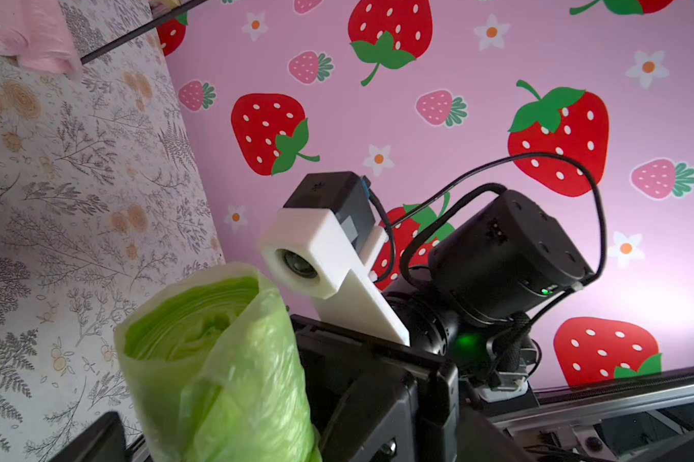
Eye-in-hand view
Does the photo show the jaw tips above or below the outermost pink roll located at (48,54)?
below

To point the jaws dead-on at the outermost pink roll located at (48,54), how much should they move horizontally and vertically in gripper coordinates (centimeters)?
left by 25.5 centimeters, then up by 7.9 centimeters

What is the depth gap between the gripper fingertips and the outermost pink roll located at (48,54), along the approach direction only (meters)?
0.329 meters

